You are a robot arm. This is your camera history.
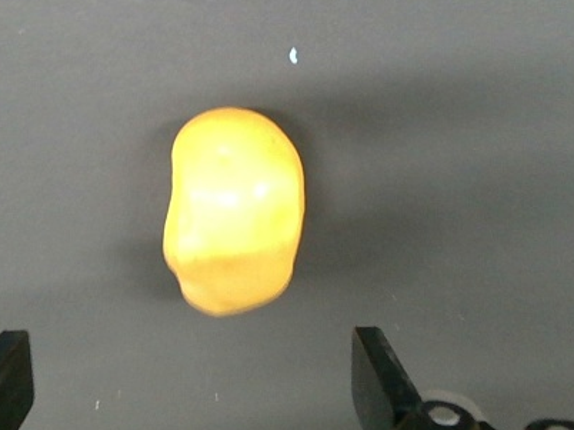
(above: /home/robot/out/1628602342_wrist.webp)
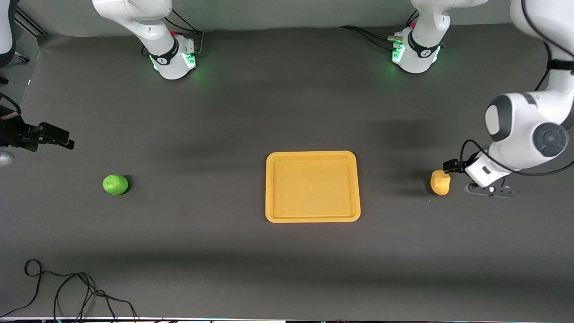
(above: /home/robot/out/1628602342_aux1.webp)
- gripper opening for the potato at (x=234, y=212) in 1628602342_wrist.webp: 58 mm
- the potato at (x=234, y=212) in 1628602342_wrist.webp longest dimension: 91 mm
